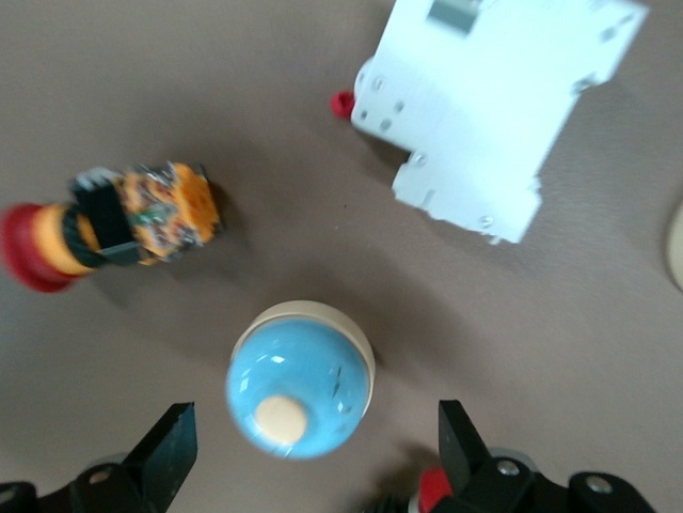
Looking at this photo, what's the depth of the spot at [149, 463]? About 11.4 centimetres
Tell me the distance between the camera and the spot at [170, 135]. About 17.3 centimetres
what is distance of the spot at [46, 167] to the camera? About 18.4 centimetres
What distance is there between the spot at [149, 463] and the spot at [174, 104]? About 13.4 centimetres
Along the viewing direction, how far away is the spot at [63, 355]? About 20.8 centimetres
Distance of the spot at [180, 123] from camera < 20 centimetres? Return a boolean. True
